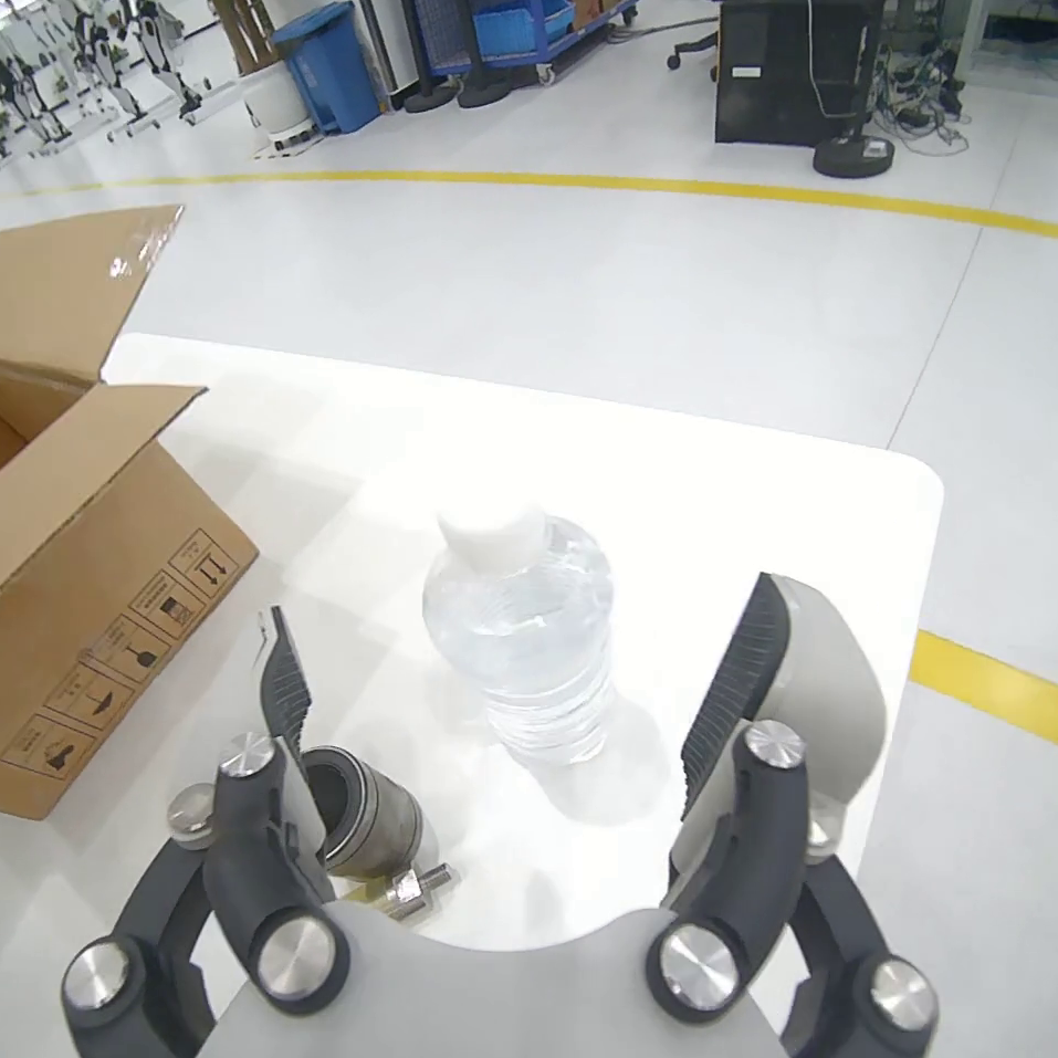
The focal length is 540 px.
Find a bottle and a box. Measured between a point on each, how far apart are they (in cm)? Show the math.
Bottle: at (519, 594), depth ~ 16.9 cm
Box: at (8, 553), depth ~ 21.8 cm
Gap in the image plane ~ 21.1 cm
Depth gap = 21.8 - 16.9 = 4.9 cm
Distance = sqrt(gap in the image plane**2 + depth gap**2) = sqrt(21.1**2 + 4.9**2) = 21.7 cm
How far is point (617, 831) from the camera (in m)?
0.26
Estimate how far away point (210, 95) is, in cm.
365.6
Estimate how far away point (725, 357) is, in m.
1.35
